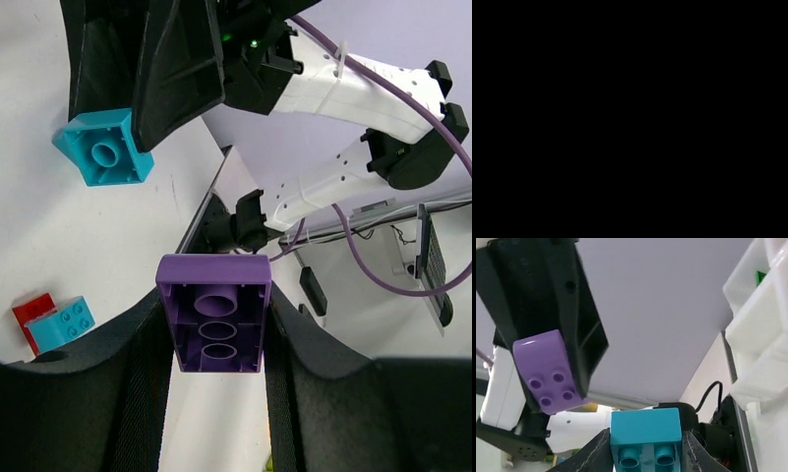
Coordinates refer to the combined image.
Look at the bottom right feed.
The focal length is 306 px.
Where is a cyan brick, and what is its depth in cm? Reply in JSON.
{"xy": [646, 443], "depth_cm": 13.3}
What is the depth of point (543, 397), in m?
0.211
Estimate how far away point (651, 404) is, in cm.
92.3
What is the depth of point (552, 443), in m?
0.522
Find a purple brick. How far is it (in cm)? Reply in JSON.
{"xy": [549, 380], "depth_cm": 20.9}
